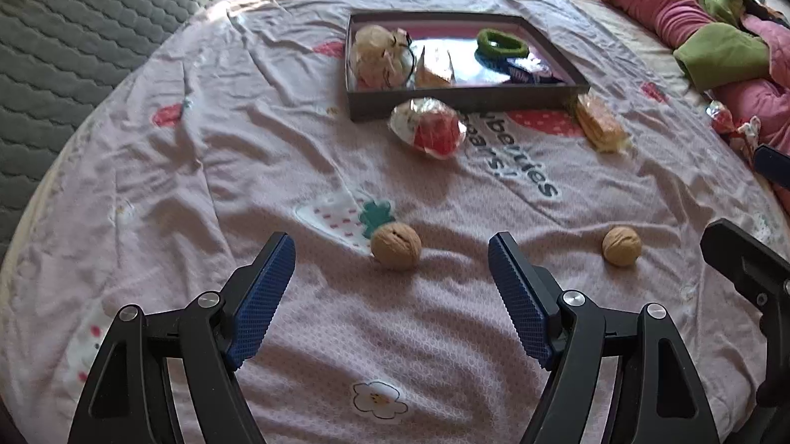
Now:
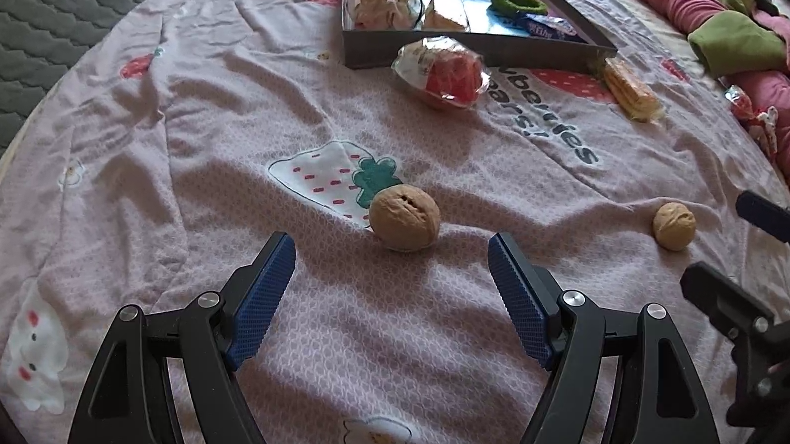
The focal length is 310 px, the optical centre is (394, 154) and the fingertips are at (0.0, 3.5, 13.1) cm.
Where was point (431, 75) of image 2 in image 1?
[417, 133]
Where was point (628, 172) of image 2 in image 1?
[584, 202]
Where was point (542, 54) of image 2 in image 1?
[519, 98]
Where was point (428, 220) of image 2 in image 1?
[411, 248]
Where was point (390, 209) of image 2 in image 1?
[384, 241]
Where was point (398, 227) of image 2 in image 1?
[390, 253]
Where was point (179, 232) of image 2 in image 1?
[229, 259]
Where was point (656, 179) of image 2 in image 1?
[612, 206]
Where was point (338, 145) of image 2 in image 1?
[347, 191]
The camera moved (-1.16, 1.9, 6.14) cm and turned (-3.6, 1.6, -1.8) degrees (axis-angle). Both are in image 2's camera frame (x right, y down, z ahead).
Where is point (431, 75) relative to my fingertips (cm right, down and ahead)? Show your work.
In image 1: (417, 133)
Lens distortion: small
Corrected for the turn = (417, 133) rotated by (3.6, -1.6, 1.8) degrees = (409, 114)
Parallax in y = 114 - 75 = 39 px
Pixels from centre = 114 - 154 = -40 px
Depth = (focal length · move down - pixels from centre · move ahead) / parallax = (310 · 1.9 - (-40) · 6.14) / 39 = (589 - (-245.6)) / 39 = 834.6 / 39 = 21.4 cm
Right of the camera ≈ 2.6 cm
Down from the camera ≈ -5.6 cm
From the fingertips = (right, down, depth) - fingertips = (2.6, -5.6, 21.4) - (0.0, 3.5, 13.1) = (2.6, -9.1, 8.3) cm
Would the fingertips close on that exact spot? no
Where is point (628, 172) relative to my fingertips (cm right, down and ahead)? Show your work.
In image 1: (584, 202)
Lens distortion: too large to triangulate
Estimated depth ≈ 17.9 cm
Right of the camera ≈ 17.1 cm
Down from the camera ≈ 1.3 cm
From the fingertips = (right, down, depth) - fingertips = (17.1, 1.3, 17.9) - (0.0, 3.5, 13.1) = (17.1, -2.2, 4.8) cm
Would the fingertips close on that exact spot? no
